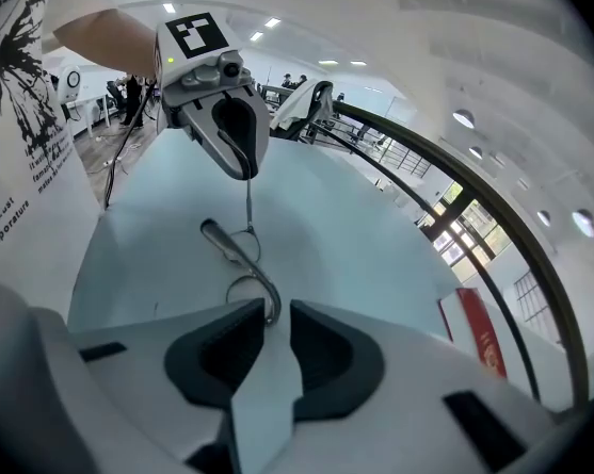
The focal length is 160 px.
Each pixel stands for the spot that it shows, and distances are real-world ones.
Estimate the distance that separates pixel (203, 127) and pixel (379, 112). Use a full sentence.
A string stretched from pixel (203, 127) to pixel (379, 112) would measure 5940 mm.
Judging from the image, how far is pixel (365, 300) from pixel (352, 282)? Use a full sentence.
The Euclidean distance from pixel (365, 300) to pixel (352, 282) measures 33 mm.
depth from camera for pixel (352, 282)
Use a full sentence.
From the lens, pixel (352, 282) is about 244 mm away.
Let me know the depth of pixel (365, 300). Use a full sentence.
Along the camera's viewing axis, pixel (365, 300) is 229 mm out.
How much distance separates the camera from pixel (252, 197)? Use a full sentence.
Looking through the camera, pixel (252, 197) is about 305 mm away.
